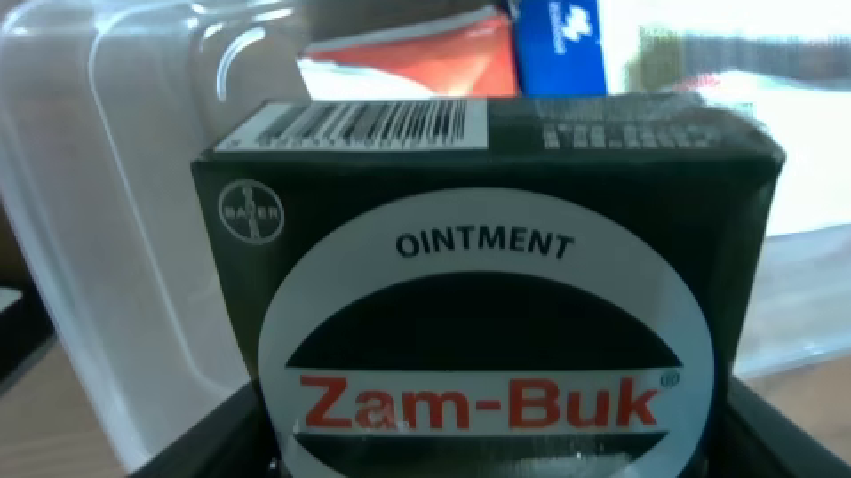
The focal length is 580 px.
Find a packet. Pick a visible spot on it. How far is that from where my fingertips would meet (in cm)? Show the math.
Where the fingertips would meet: pixel (472, 388), depth: about 9.5 cm
Packet: pixel (485, 253), depth: about 6.3 cm
Ahead = object depth - fingertip depth = 6.3 - 9.5 = -3.2 cm
Right of the fingertips: about 0.2 cm
Down from the fingertips: about -2.6 cm
Distance = sqrt(ahead^2 + right^2 + down^2) = sqrt((-3.2)^2 + 0.2^2 + (-2.6)^2) = 4.1 cm
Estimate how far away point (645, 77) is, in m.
0.203
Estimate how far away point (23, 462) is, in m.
0.248
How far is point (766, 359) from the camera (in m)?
0.282
